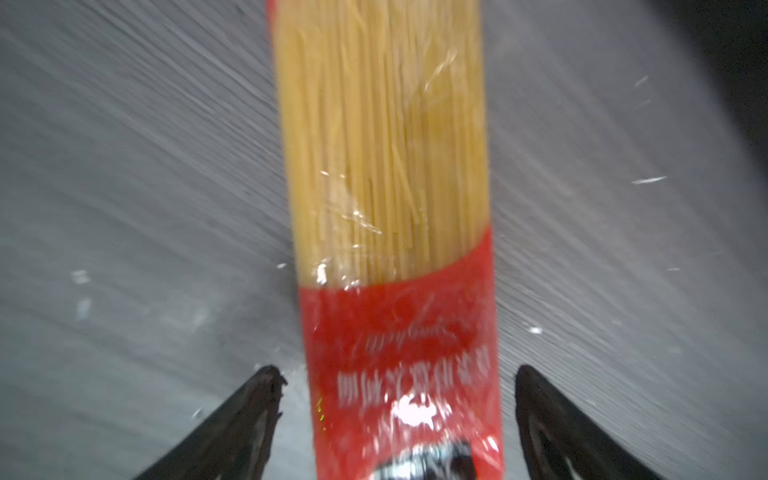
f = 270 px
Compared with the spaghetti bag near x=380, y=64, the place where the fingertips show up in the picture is lower.
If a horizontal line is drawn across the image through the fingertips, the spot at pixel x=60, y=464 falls below it.
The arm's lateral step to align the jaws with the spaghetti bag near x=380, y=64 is 0.1 in to the left.
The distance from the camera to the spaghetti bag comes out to 3.6 in.
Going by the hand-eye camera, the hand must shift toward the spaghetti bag up.
